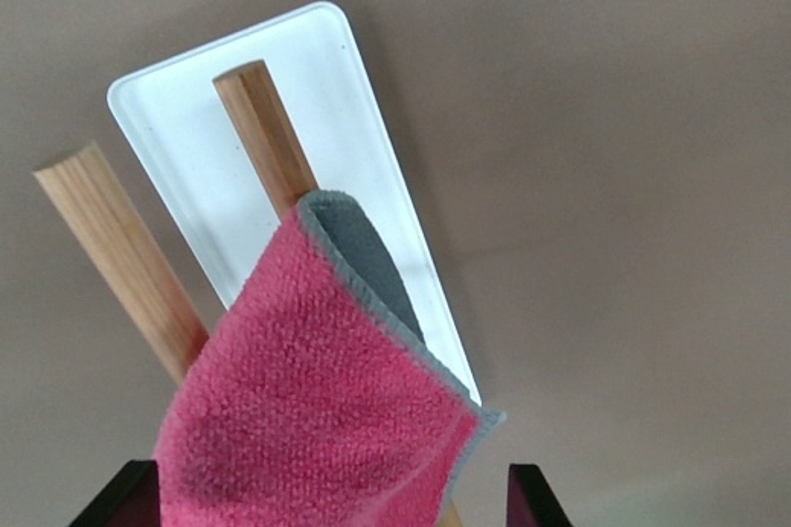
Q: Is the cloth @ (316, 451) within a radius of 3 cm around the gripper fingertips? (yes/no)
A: Yes.
